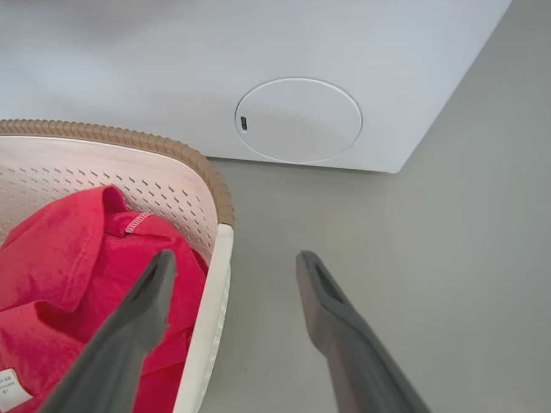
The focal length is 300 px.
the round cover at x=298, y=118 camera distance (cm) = 33.8
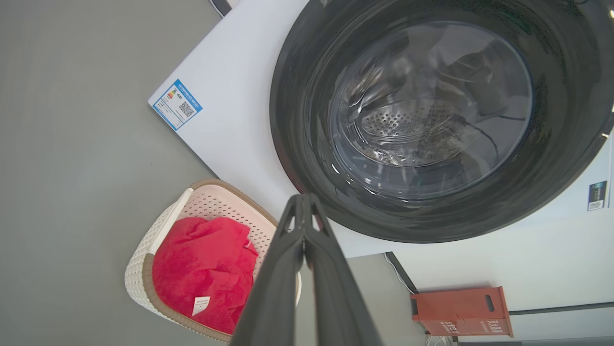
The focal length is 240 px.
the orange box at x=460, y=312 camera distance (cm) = 156.4
